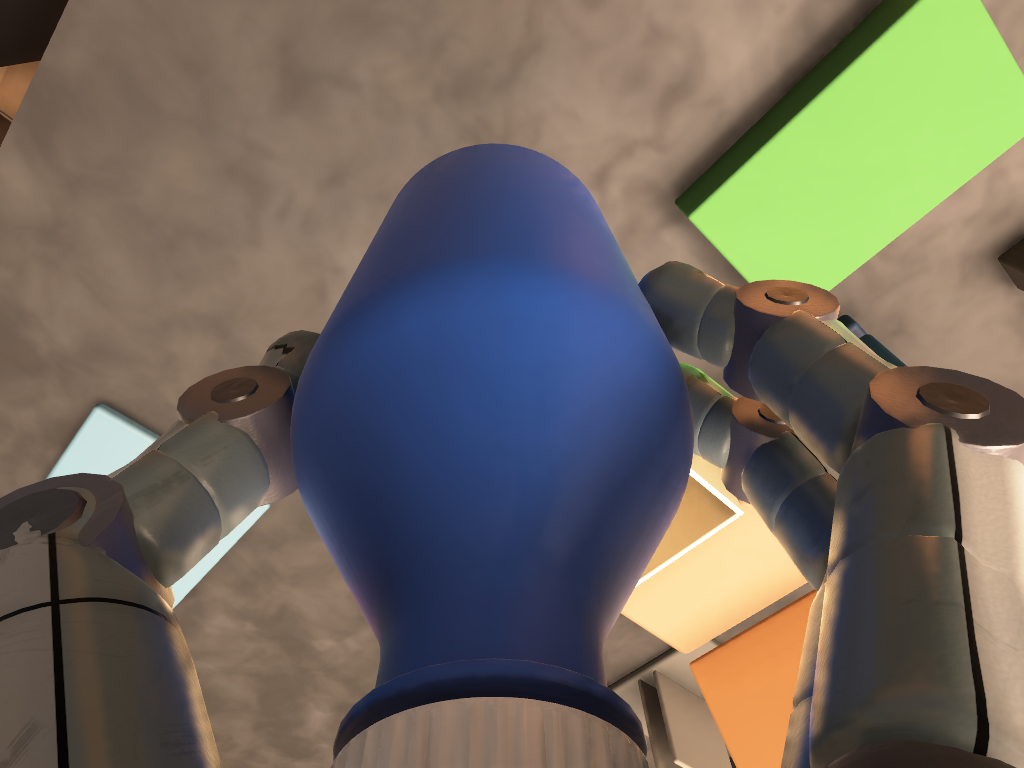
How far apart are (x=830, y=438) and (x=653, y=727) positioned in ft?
1.501

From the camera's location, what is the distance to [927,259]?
0.318 metres

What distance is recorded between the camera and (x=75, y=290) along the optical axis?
1.048ft

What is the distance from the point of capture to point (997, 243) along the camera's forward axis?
0.314 m

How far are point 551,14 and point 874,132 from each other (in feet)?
0.478

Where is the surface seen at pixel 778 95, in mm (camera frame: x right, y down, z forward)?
(121, -131, 276)

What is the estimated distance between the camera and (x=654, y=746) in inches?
17.50

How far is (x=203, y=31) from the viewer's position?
0.852 feet

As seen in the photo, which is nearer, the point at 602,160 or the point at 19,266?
the point at 602,160

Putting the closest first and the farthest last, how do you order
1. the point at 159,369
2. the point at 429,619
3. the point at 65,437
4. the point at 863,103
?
the point at 429,619 < the point at 863,103 < the point at 159,369 < the point at 65,437

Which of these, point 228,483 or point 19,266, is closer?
point 228,483

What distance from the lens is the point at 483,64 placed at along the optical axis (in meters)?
0.268

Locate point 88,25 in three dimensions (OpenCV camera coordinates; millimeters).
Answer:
(-179, -151, 258)

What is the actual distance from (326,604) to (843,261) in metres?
0.401

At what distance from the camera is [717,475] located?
31.9 cm

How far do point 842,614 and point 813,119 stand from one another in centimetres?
26.0

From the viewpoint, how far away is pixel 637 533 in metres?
0.081

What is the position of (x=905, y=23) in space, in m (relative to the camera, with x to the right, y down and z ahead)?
(0.153, -0.140, 0.238)

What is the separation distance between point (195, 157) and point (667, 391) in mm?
281

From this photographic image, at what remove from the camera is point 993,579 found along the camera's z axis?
0.171 ft

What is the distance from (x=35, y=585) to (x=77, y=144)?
0.294m

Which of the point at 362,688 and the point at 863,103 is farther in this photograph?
the point at 362,688

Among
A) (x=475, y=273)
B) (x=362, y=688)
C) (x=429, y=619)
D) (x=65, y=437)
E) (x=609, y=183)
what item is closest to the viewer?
(x=429, y=619)
